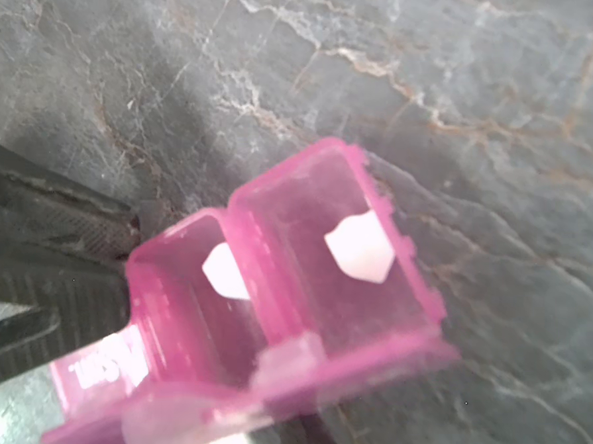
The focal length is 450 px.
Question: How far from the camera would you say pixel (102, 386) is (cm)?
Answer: Looks like 10.4 cm.

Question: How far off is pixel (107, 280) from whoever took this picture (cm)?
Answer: 8.6 cm or so.

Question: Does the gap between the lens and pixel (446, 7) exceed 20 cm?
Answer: no

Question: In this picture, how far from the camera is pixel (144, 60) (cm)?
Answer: Pixel (144, 60) sits about 12.1 cm away.

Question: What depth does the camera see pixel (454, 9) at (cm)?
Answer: Close to 10.3 cm.

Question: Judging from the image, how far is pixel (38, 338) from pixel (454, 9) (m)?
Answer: It's about 0.112 m.

